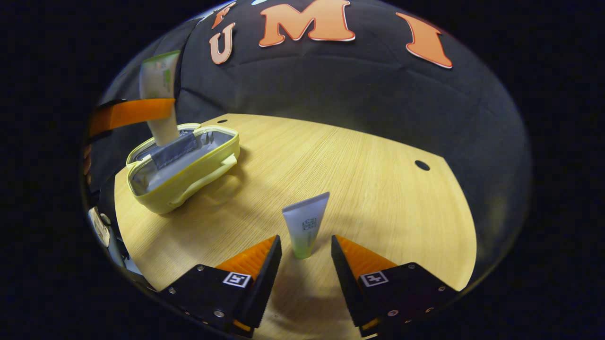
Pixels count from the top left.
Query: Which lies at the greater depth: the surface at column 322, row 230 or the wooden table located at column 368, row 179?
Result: the wooden table located at column 368, row 179
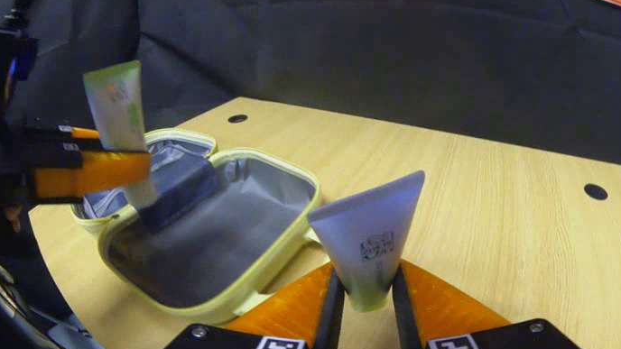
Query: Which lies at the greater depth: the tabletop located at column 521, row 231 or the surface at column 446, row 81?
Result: the surface at column 446, row 81
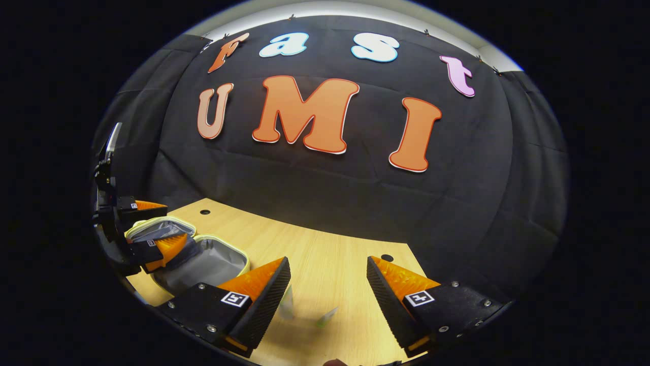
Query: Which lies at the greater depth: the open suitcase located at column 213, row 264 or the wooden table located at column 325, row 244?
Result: the wooden table
